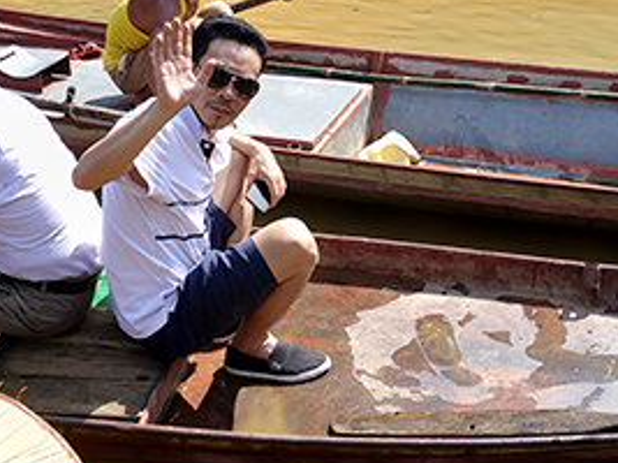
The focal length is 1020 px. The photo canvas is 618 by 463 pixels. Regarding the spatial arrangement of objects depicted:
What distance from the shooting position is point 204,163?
11.0 feet

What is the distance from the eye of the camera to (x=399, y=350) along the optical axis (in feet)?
13.7

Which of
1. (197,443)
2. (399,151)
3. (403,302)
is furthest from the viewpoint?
(399,151)

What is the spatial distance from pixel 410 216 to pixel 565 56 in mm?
2840

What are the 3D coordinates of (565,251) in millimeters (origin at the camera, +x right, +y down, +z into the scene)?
(1351, 95, 5498)

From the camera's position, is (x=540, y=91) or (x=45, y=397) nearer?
(x=45, y=397)

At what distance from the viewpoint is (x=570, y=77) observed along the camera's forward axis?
6054 millimetres

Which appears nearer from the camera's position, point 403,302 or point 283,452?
point 283,452

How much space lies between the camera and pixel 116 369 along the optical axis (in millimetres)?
3743

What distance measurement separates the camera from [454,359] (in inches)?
162

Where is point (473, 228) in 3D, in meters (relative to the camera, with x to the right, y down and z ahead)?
(0.90, -0.03, 5.70)

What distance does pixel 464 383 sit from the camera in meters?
4.01

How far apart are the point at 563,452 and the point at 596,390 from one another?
516mm

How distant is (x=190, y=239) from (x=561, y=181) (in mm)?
2375

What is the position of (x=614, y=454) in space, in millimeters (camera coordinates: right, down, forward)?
(1021, 741, 3572)

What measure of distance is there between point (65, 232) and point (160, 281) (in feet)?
1.24

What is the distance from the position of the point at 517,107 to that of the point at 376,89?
860 mm

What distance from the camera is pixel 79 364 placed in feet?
12.4

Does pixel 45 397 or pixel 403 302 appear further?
pixel 403 302

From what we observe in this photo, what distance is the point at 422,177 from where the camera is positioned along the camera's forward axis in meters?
5.29

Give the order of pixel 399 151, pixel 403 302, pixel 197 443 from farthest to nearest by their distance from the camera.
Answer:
pixel 399 151 → pixel 403 302 → pixel 197 443

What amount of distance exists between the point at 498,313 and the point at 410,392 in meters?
0.61

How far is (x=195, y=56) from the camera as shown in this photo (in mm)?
3342
